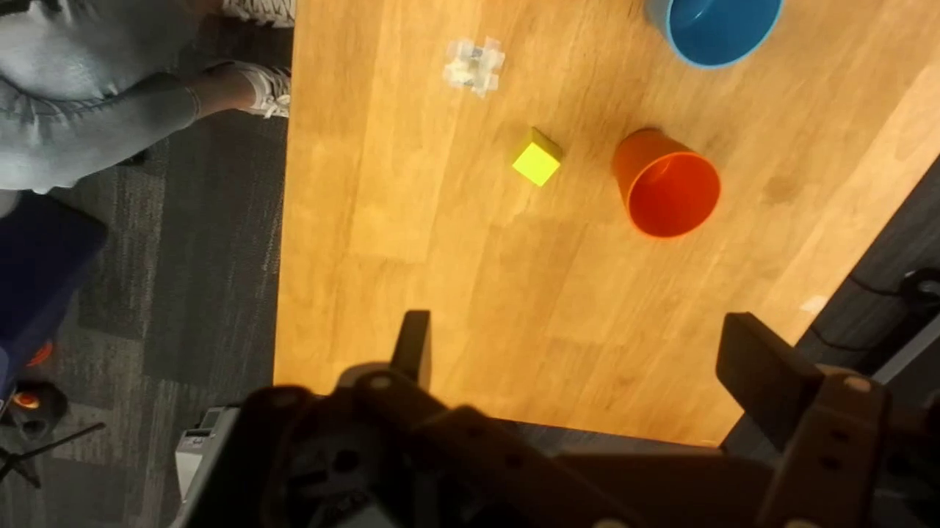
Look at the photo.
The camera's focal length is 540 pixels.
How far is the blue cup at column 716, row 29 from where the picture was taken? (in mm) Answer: 407 millimeters
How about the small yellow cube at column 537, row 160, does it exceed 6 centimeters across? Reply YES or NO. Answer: NO
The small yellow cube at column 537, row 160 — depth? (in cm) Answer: 47.0 centimeters
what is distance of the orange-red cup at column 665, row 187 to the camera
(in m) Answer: 0.496 meters
